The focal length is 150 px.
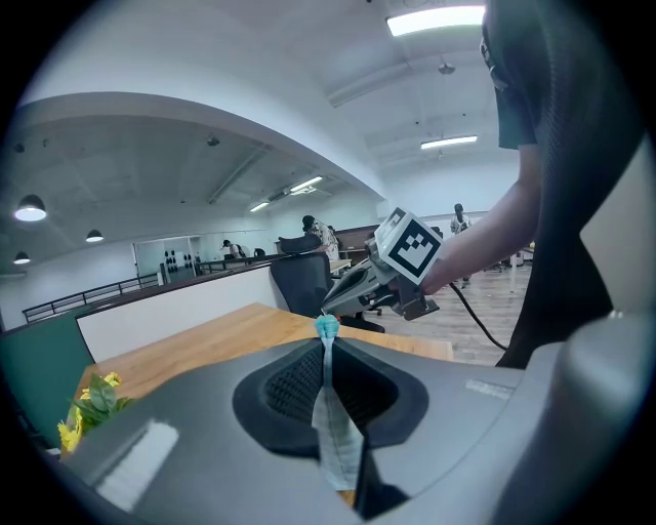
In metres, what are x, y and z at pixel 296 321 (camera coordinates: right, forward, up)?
(-0.140, 0.650, -0.262)

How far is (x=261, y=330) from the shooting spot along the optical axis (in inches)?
22.98

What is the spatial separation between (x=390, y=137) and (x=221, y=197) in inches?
212.25

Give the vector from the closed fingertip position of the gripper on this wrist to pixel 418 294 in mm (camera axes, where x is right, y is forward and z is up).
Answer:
(109, 73, 11)

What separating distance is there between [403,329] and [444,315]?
694 millimetres

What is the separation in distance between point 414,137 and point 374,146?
972 millimetres

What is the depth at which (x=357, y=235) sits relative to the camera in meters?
4.566

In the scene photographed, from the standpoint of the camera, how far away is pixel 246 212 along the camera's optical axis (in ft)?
17.652

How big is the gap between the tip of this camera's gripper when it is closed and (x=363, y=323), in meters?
1.030

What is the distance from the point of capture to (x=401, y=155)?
3559 mm

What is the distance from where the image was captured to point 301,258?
1.171 meters

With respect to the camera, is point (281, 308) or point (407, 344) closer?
point (407, 344)

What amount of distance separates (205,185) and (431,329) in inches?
233.43

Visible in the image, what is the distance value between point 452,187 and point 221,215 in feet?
24.031

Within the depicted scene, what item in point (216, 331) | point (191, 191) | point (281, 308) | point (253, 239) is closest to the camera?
point (216, 331)

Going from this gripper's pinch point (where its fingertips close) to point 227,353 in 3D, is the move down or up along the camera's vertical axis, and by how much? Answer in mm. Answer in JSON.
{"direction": "down", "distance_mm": 260}

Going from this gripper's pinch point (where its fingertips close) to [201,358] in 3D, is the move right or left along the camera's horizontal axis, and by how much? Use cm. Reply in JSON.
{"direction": "left", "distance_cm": 44.1}

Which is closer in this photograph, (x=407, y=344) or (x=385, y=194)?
(x=407, y=344)

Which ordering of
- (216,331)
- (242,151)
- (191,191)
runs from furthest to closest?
(191,191) → (242,151) → (216,331)

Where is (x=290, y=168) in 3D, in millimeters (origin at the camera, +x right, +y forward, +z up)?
(-1022, 3748, 2524)

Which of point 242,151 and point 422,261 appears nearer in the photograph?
point 422,261

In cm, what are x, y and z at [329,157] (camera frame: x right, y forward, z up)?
(1.4, 182.8, 139.2)

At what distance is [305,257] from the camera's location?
119.8cm

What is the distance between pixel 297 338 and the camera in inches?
20.49

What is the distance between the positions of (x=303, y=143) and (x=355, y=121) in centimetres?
181.9

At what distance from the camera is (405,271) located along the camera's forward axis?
0.171 metres

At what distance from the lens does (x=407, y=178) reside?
150.65 inches
